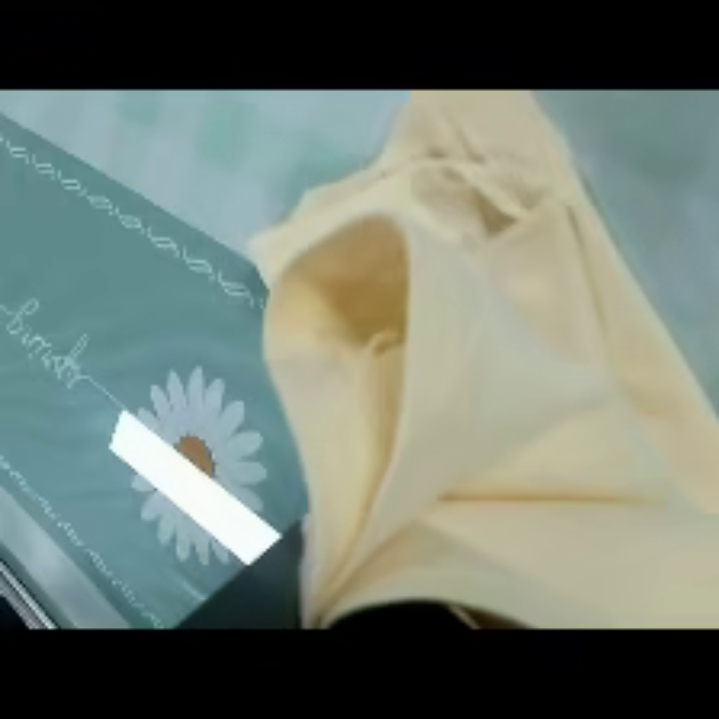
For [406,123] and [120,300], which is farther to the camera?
[120,300]

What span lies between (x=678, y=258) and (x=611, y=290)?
0.030 meters

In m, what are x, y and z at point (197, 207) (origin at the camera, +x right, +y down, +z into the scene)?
(-0.071, -0.120, 0.457)

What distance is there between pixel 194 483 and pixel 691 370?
0.990 ft

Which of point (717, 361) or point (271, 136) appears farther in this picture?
point (271, 136)

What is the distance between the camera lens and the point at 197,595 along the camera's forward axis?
48.9 cm

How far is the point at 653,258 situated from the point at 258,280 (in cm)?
21.5

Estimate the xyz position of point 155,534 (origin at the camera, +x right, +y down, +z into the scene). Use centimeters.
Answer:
(-10.8, 9.4, 51.0)

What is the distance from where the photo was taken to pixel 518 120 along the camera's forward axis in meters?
0.321

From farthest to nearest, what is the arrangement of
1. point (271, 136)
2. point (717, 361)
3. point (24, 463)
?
point (24, 463), point (271, 136), point (717, 361)

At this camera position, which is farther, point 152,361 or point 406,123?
point 152,361

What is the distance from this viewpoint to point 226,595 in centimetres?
14.4

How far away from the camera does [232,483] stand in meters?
0.462

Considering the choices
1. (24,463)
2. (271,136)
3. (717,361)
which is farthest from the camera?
(24,463)

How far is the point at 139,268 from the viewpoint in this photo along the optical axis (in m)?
0.493

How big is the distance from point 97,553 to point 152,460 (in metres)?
0.100

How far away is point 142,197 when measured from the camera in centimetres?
48.5

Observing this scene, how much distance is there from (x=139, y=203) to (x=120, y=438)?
0.163 m

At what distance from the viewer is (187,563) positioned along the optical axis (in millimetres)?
493

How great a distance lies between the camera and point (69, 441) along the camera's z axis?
0.558 metres

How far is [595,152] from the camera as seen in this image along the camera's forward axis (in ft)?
1.045

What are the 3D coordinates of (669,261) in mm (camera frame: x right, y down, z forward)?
(148, -57, 306)

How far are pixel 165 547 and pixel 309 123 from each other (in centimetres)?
29.0
